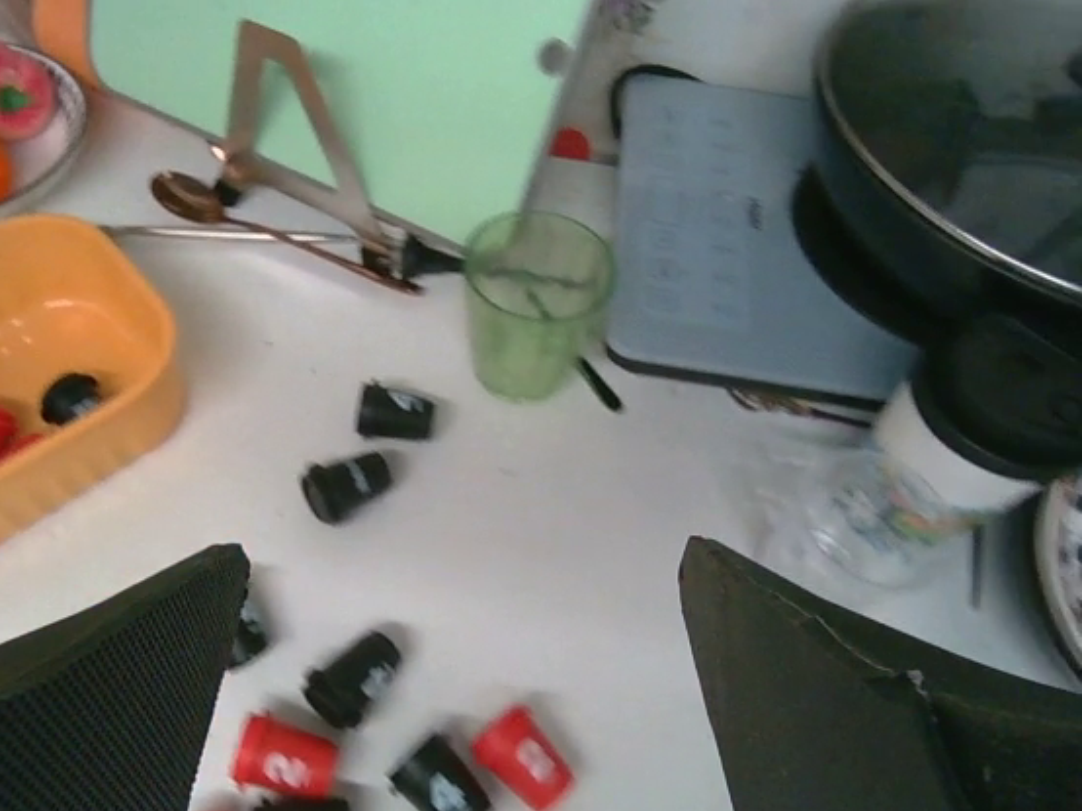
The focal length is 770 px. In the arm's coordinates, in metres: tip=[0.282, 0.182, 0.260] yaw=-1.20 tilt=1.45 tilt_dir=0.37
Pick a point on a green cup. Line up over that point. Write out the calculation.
Green cup: at (538, 266)
Spot straight below the gripper: (441, 784)
Error right in the picture ~ 0.054 m
Error up in the picture ~ 0.283 m
Picture right, in the arm's axes = (cos(yaw), sin(yaw)) = (cos(-1.20), sin(-1.20)) = (0.362, -0.932)
Picture up, in the arm's axes = (-sin(yaw), cos(yaw)) = (0.932, 0.362)
Move = error right * picture right + error up * picture up = 0.054 * (0.362, -0.932) + 0.283 * (0.932, 0.362) = (0.283, 0.052) m
Target = tip + move = (0.282, 0.182) + (0.283, 0.052) = (0.565, 0.234) m
Length of the move = sqrt(0.283**2 + 0.052**2) = 0.288 m
Lined up before moving (within 0.02 m)? 0.288 >= 0.02, so no
